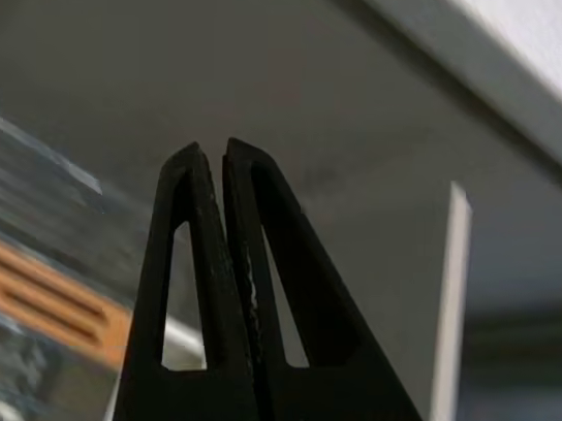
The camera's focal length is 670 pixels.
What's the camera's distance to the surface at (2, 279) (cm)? 50.3 cm
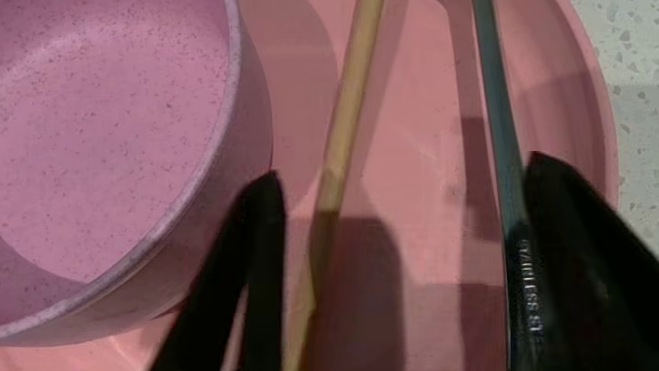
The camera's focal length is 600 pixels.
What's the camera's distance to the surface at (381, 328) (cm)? 15.8 cm
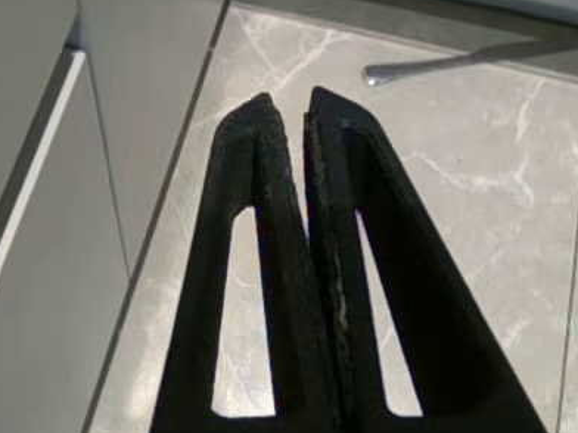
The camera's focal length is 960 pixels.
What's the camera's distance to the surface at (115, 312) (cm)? 71.4 cm
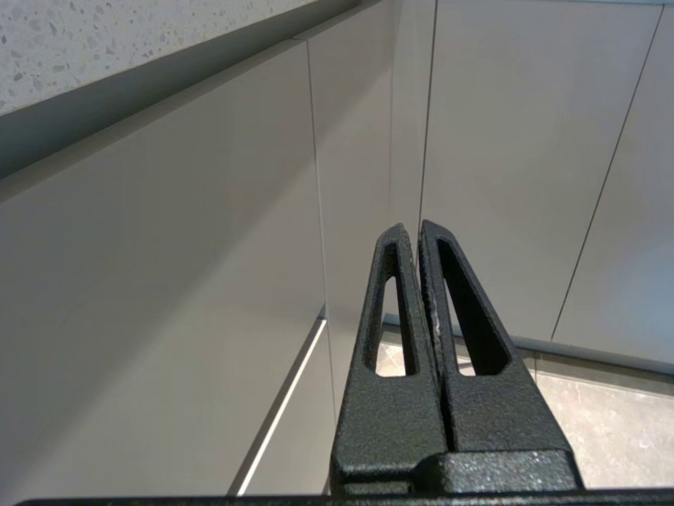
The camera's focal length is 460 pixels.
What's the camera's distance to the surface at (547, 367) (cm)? 102.3 cm
